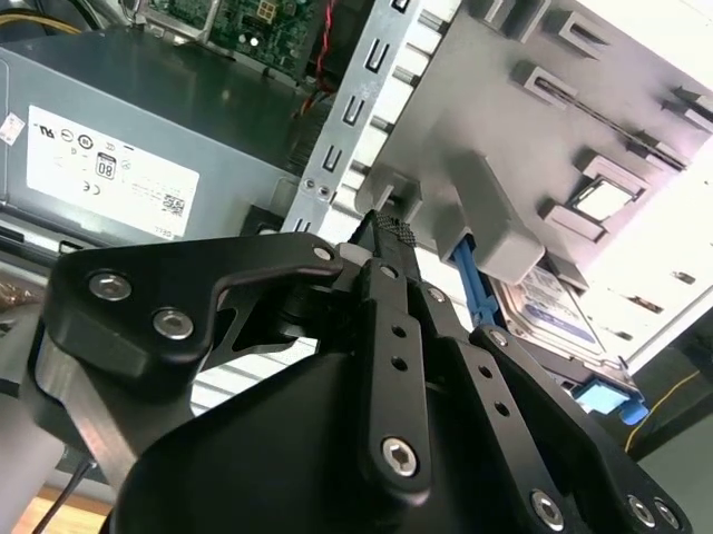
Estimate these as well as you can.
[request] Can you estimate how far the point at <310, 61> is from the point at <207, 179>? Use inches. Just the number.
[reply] 5.8
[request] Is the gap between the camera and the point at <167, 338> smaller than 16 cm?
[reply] yes
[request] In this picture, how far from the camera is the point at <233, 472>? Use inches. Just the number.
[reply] 2.3
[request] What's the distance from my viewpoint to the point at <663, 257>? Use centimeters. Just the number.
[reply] 40.2
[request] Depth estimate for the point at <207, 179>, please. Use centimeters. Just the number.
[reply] 20.8
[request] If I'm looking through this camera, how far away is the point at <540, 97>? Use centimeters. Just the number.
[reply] 32.6
